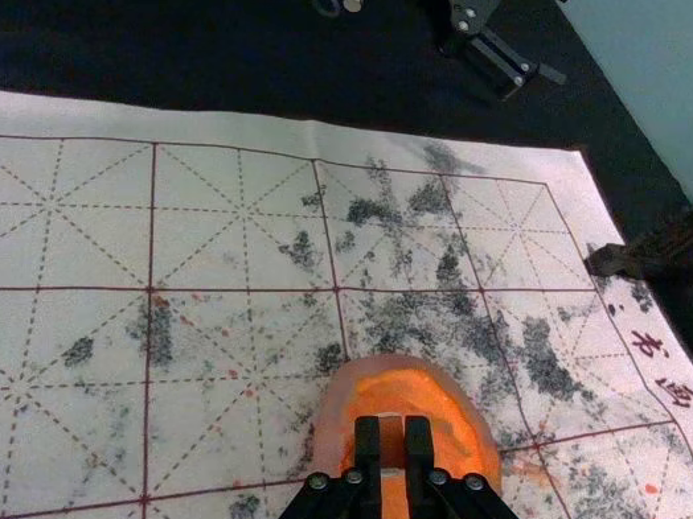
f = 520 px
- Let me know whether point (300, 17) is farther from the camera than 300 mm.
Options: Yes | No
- Yes
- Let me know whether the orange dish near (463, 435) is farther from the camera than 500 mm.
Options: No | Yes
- No
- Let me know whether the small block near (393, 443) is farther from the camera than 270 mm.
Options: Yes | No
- No
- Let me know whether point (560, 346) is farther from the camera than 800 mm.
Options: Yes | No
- No
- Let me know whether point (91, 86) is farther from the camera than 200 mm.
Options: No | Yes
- Yes
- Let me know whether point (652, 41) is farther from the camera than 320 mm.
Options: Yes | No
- Yes
